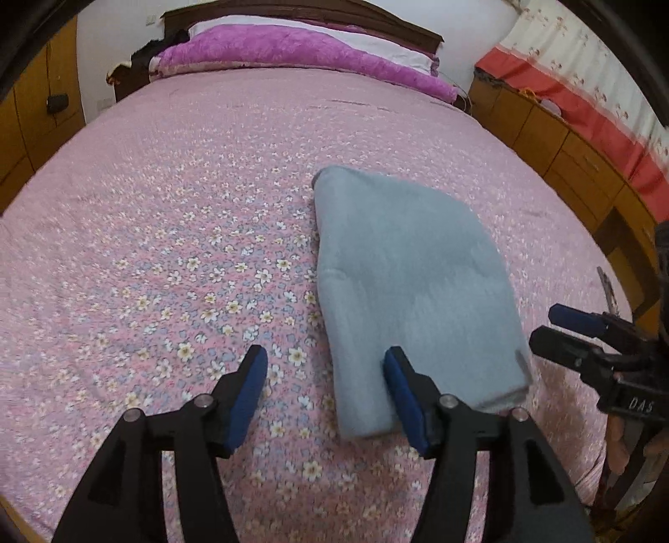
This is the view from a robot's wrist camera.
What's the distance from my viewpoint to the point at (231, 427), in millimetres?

The point at (231, 427) appears at a camera distance of 66 millimetres.

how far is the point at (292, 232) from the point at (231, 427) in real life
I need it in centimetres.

The straight-line distance between the point at (231, 427) and the point at (292, 232) is 13.8 centimetres.

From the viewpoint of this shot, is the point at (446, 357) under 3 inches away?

No

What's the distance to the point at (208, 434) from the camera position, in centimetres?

From where the picture was taken, the point at (208, 434) is about 6.1 centimetres away.

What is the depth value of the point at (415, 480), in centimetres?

In this image, the depth of the point at (415, 480) is roughly 9.4 centimetres.

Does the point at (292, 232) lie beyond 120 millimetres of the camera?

Yes

